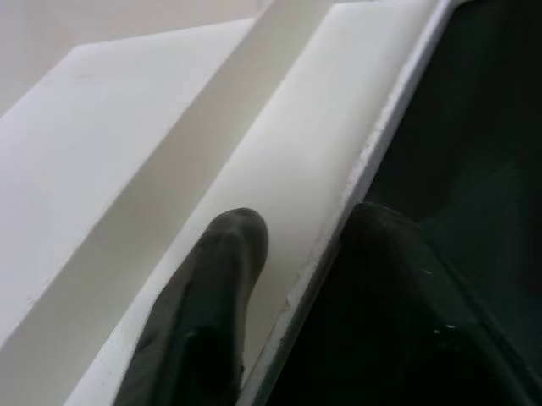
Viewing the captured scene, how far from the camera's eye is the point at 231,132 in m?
0.147

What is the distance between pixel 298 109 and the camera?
5.92 inches

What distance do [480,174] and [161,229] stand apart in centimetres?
10.8

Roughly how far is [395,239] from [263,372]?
3.9 centimetres

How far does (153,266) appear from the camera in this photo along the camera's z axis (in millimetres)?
123

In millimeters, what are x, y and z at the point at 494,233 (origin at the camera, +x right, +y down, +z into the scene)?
(63, 10, 98)

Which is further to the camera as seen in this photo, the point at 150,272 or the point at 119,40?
the point at 119,40

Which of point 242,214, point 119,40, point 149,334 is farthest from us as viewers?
point 119,40

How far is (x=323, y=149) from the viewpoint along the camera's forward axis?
0.133 metres

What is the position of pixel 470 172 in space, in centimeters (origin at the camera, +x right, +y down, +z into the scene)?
(6.3, -0.9, 11.0)

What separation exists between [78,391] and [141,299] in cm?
3.3

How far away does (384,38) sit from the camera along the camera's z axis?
6.13 inches

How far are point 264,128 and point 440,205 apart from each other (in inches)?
3.08

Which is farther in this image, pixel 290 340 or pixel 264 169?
pixel 264 169

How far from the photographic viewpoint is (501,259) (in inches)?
3.66

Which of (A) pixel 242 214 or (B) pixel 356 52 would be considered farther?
(B) pixel 356 52

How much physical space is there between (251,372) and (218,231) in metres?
0.031

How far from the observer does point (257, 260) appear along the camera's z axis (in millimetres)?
80

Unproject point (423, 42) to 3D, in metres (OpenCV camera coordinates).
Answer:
(0.054, -0.057, 0.125)

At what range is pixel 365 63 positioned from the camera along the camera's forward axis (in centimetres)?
15.1

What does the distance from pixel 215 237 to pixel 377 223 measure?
3.6cm

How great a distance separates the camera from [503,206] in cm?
10.1

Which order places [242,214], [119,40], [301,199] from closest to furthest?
[242,214] → [301,199] → [119,40]
